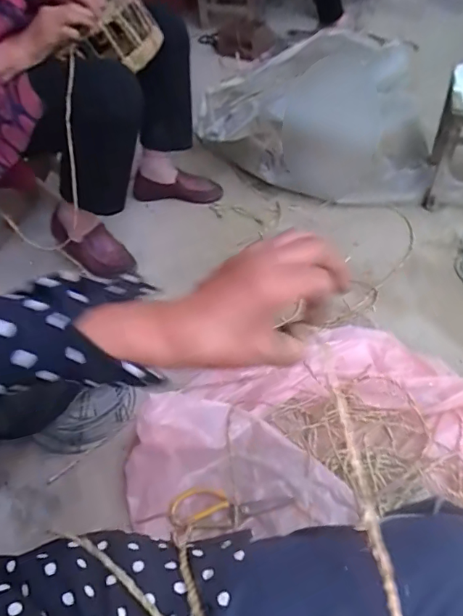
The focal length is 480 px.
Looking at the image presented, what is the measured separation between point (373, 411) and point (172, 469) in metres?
0.380

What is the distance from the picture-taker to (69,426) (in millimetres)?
864

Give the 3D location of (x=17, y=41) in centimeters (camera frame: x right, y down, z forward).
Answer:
(-38.7, -48.1, 87.2)

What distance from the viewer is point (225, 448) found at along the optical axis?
2.737ft

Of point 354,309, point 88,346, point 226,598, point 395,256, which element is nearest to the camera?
point 88,346

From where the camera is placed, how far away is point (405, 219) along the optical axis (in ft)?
4.267

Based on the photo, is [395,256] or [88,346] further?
[395,256]

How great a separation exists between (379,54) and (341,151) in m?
0.321

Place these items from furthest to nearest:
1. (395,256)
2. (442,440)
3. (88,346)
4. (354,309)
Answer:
(395,256), (354,309), (442,440), (88,346)

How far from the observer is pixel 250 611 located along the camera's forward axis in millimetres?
327

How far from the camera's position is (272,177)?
135.2 centimetres

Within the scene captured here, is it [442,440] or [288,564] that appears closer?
[288,564]

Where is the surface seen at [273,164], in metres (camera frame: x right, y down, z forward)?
(0.118, -0.399, 1.341)

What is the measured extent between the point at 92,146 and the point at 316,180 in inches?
25.19

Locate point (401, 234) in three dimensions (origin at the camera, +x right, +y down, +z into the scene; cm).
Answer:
(44.4, -19.2, 126.0)

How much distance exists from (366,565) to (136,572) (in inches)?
6.78

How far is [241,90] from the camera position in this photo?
1.378 m

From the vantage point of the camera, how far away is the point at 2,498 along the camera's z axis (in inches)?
32.65

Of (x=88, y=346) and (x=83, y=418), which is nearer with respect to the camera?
(x=88, y=346)

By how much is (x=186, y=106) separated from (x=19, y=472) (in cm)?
88.3

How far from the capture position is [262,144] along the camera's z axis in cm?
130.9

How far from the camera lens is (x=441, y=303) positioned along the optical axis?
3.614 ft

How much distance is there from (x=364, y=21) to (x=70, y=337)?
249.5cm
